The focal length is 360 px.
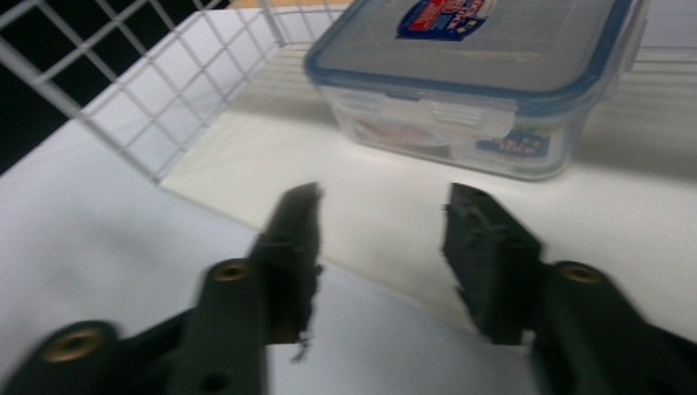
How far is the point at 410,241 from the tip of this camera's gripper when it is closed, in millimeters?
47

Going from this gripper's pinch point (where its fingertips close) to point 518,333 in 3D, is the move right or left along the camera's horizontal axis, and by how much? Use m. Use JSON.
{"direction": "right", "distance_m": 0.028}

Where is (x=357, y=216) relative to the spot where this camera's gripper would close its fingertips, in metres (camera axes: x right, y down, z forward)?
(-0.004, 0.003, 0.058)

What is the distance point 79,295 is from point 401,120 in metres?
0.22

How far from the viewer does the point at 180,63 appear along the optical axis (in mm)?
382

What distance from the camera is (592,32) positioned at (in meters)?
0.12

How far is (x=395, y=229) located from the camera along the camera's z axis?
0.16 metres

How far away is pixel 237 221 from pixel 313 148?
0.195ft

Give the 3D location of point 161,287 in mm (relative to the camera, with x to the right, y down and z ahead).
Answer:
(-105, 51, 201)

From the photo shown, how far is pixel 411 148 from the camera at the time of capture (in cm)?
17.2

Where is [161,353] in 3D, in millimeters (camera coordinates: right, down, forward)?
(-33, 27, 62)

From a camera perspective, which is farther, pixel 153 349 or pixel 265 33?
pixel 265 33

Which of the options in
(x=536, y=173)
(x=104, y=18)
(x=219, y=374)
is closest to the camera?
(x=219, y=374)

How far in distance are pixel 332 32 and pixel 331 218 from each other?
0.09m

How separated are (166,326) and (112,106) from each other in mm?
396

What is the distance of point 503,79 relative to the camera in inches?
4.71

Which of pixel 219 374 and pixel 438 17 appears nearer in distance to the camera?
pixel 219 374

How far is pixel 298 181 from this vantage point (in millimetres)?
197

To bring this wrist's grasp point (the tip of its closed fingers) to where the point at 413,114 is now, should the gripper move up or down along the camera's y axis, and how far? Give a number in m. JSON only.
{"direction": "up", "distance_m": 0.040}

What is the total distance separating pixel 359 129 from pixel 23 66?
0.16 m

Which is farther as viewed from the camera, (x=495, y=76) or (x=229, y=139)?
(x=229, y=139)

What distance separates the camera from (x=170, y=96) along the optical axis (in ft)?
1.12

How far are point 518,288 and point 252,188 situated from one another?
162mm

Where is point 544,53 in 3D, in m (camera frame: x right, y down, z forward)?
(0.067, -0.049, 0.121)

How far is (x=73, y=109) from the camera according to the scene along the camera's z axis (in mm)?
190

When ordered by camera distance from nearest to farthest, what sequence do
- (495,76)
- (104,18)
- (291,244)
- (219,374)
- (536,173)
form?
(219,374), (291,244), (495,76), (536,173), (104,18)

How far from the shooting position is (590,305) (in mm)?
61
